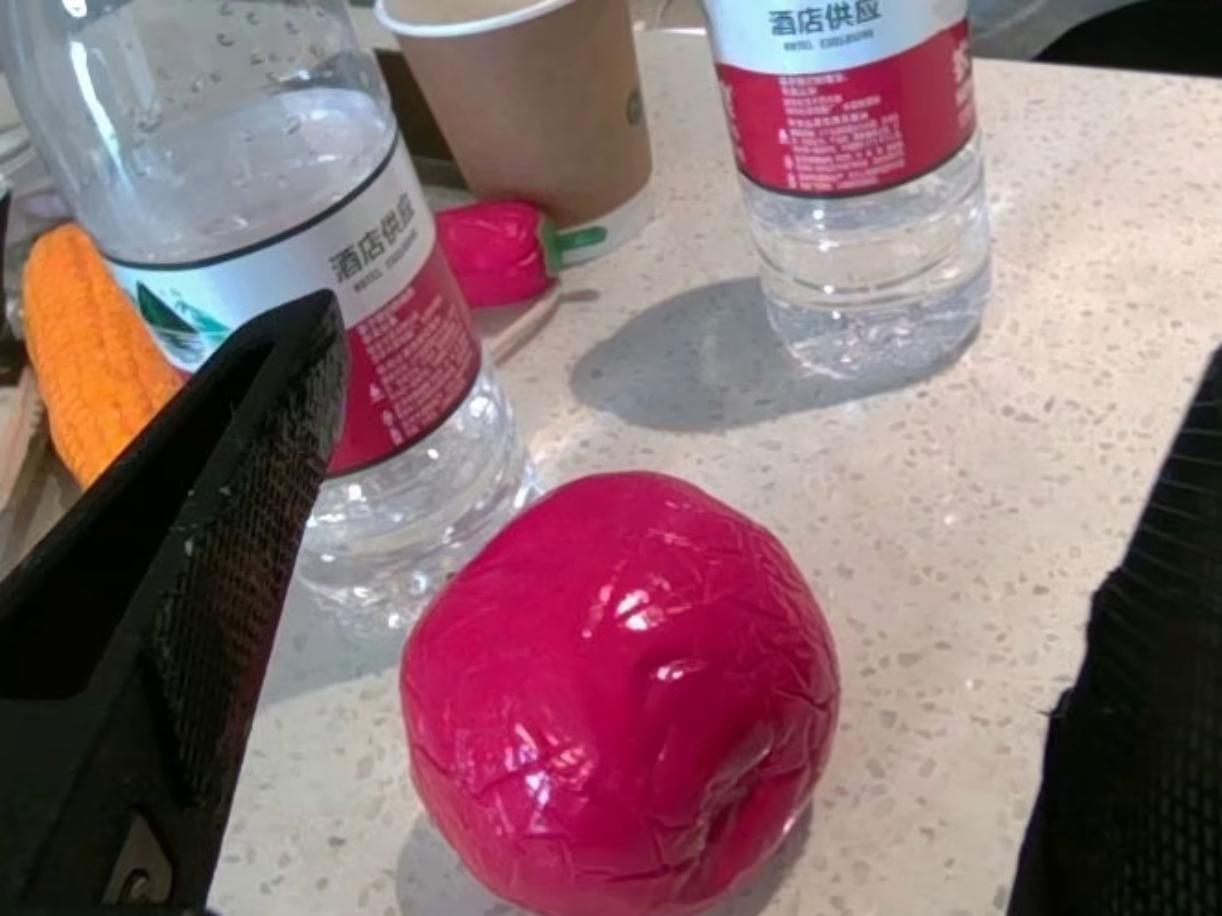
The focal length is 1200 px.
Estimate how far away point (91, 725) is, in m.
0.07
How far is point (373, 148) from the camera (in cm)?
22.8
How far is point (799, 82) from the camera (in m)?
0.27
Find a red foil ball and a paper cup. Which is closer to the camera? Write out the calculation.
Red foil ball: at (623, 671), depth ~ 19.4 cm
Paper cup: at (500, 87), depth ~ 35.9 cm
Compare the depths: 19.4 < 35.9
Answer: red foil ball
